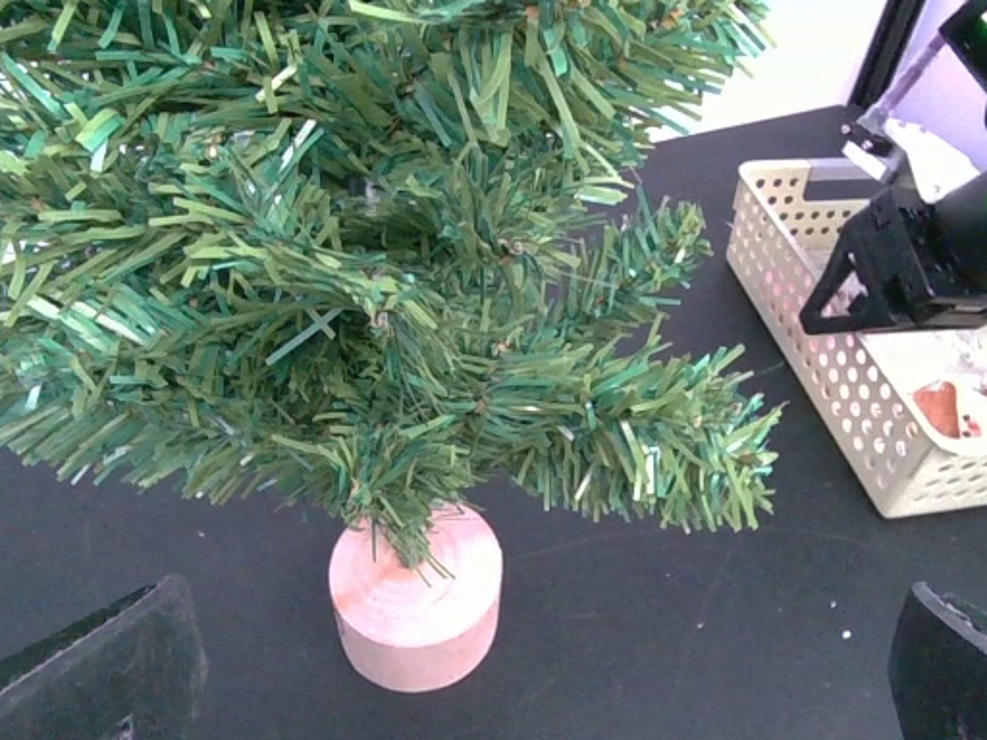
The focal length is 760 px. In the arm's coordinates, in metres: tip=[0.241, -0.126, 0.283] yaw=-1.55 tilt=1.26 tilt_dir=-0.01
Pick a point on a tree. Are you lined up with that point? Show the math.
Tree: at (274, 162)
Where the gripper would land if it went straight down: below the image
Offset right in the image ≈ -0.061 m
Offset up in the image ≈ 0.102 m
Image right, in the arm's axes = (cos(yaw), sin(yaw)) = (cos(-1.55), sin(-1.55)) = (0.021, -1.000)
Image up, in the arm's axes = (-sin(yaw), cos(yaw)) = (1.000, 0.021)
Move = offset right × image right + offset up × image up = -0.061 × (0.021, -1.000) + 0.102 × (1.000, 0.021) = (0.101, 0.063) m
New position = tip + move = (0.241, -0.126) + (0.101, 0.063) = (0.342, -0.063) m
Distance to move = √(0.101² + 0.063²) = 0.119 m
Lined up (within 0.02 m)? 0.119 ≥ 0.02, so no
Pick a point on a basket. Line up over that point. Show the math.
Basket: at (916, 471)
Where the gripper would land if it went straight down: below the image
Offset right in the image ≈ 0.225 m
Offset up in the image ≈ 0.223 m
Image right, in the arm's axes = (cos(yaw), sin(yaw)) = (cos(-1.55), sin(-1.55)) = (0.021, -1.000)
Image up, in the arm's axes = (-sin(yaw), cos(yaw)) = (1.000, 0.021)
Move = offset right × image right + offset up × image up = 0.225 × (0.021, -1.000) + 0.223 × (1.000, 0.021) = (0.228, -0.220) m
New position = tip + move = (0.241, -0.126) + (0.228, -0.220) = (0.469, -0.346) m
Distance to move = √(0.228² + (-0.220)²) = 0.317 m
Lined up already (within 0.02 m)? 0.317 ≥ 0.02, so no
